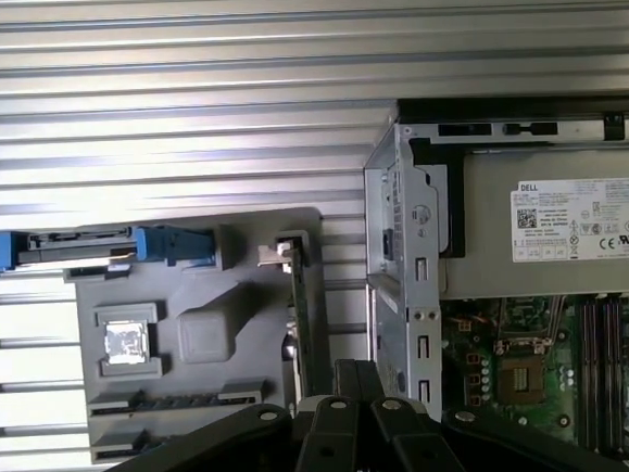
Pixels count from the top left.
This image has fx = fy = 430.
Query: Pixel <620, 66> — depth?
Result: 36.8 centimetres.
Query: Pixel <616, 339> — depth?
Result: 35.7 centimetres.
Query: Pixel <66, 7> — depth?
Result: 38.3 centimetres.
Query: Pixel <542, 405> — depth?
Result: 36.3 centimetres.
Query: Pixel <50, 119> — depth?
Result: 38.4 centimetres.
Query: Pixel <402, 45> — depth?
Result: 37.5 centimetres.
